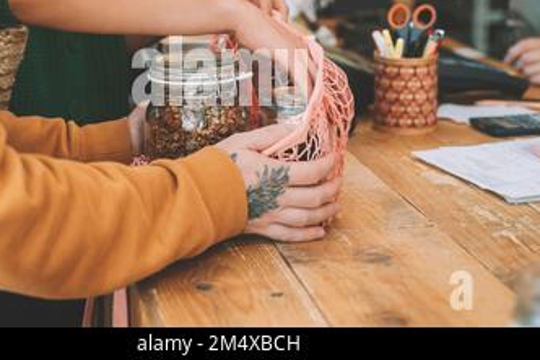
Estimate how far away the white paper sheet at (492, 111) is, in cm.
152.2
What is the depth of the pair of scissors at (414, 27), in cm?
144.4
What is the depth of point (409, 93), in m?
1.40
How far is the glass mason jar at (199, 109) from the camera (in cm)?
99.0
